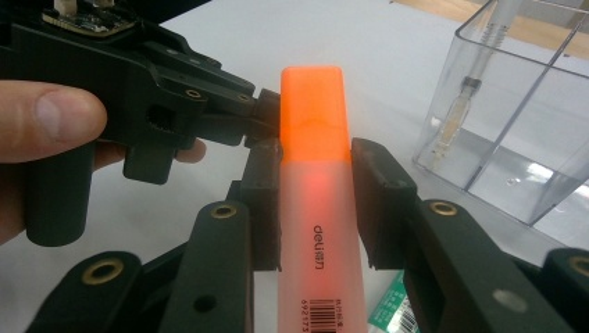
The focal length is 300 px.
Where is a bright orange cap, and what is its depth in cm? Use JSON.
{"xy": [313, 120], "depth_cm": 10.2}
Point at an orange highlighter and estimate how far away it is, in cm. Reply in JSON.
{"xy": [321, 307], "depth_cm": 8.2}
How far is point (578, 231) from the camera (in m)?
0.19
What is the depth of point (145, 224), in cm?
20.9
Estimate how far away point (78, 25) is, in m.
0.10
